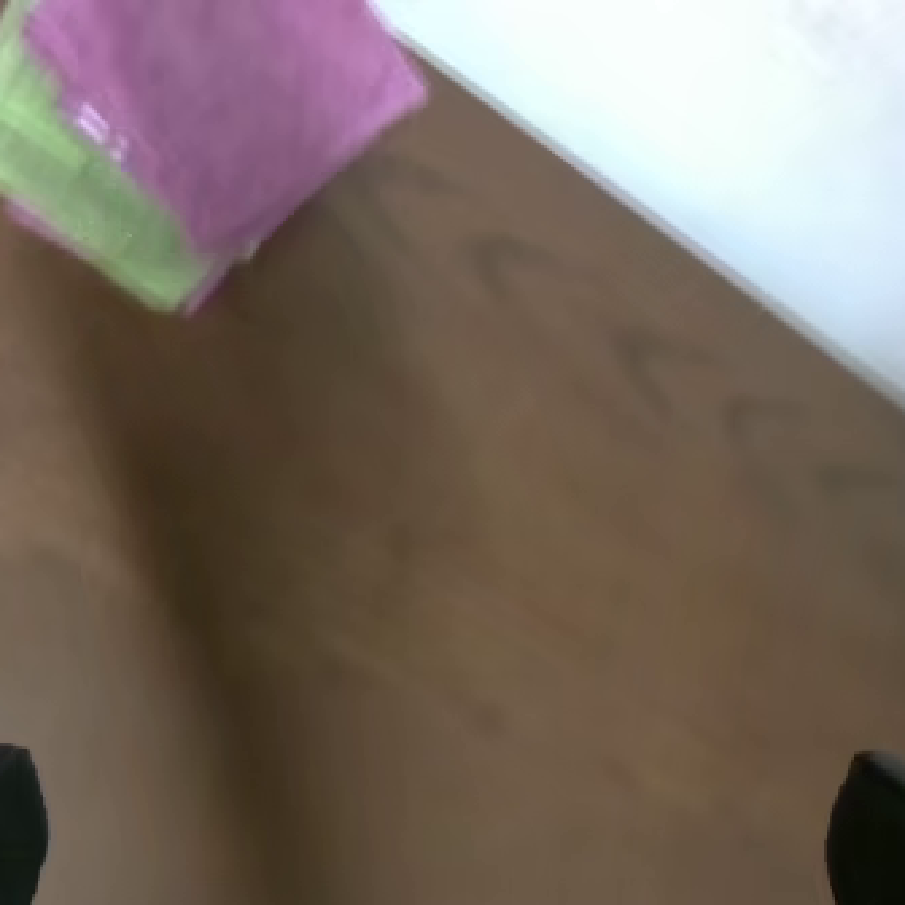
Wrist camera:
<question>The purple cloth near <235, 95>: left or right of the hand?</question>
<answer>left</answer>
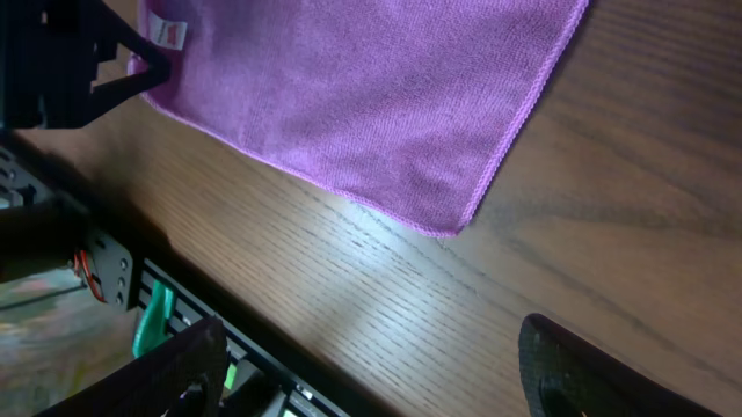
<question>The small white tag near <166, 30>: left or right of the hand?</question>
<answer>left</answer>
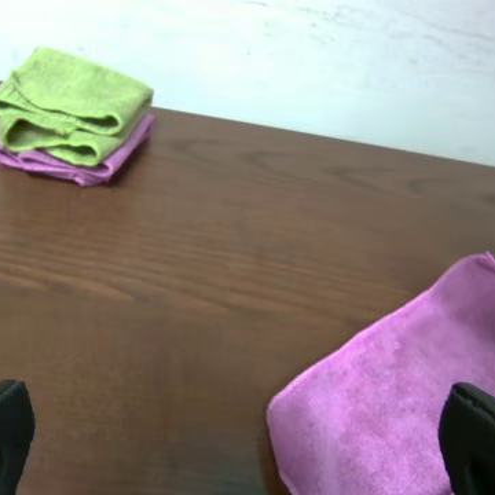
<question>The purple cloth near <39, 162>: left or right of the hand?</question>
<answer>left</answer>
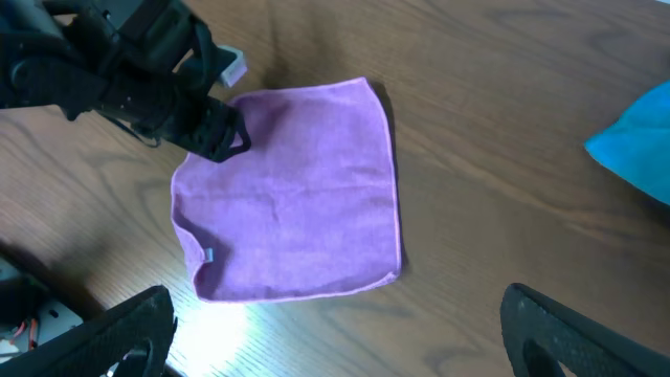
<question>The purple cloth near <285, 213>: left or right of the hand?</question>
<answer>left</answer>
